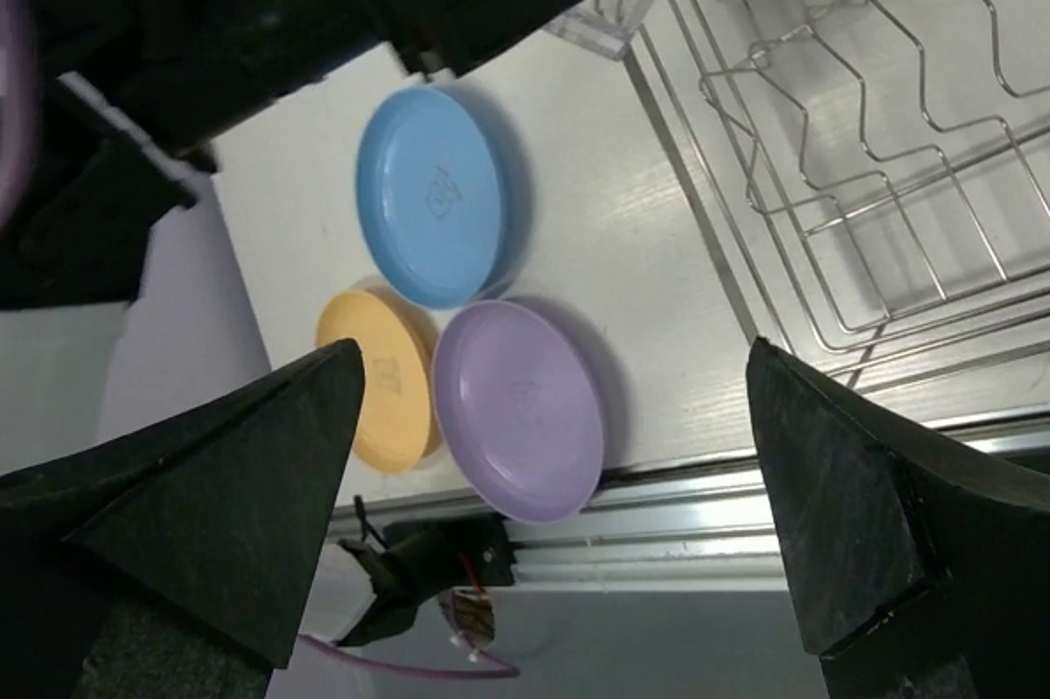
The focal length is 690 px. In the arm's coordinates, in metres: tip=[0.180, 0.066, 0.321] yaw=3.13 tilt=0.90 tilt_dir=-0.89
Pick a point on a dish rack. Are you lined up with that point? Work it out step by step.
Dish rack: at (908, 175)
Spot straight below the gripper: (923, 209)
Gap right in the image ≈ -0.010 m
Gap up in the image ≈ 0.019 m
Image right, in the arm's axes = (cos(yaw), sin(yaw)) = (cos(3.13), sin(3.13)) = (-1.000, 0.012)
Image up, in the arm's axes = (-sin(yaw), cos(yaw)) = (-0.012, -1.000)
Move = gap right * image right + gap up * image up = -0.010 * (-1.000, 0.012) + 0.019 * (-0.012, -1.000) = (0.010, -0.019) m
New position = tip + move = (0.180, 0.066) + (0.010, -0.019) = (0.190, 0.047) m
Distance to move = sqrt(0.010^2 + (-0.019)^2) = 0.021 m
Lined up (within 0.02 m)? 0.021 >= 0.02, so no
